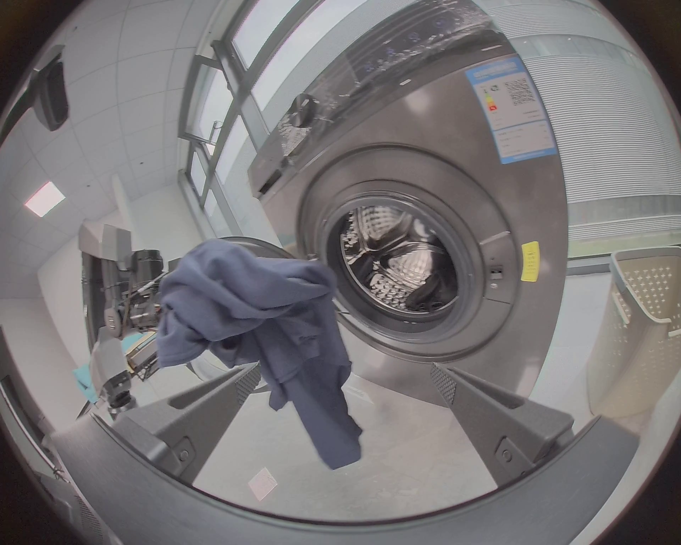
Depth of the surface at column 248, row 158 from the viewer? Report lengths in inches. 59.7 inches
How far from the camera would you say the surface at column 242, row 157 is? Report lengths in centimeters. 156.7 centimeters
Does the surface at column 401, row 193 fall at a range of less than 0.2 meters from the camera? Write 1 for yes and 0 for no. 0
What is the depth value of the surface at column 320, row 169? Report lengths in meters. 0.294 meters
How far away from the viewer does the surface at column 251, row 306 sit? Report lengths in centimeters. 15.5 centimeters
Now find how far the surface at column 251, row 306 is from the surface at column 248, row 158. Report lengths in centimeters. 196.0 centimeters
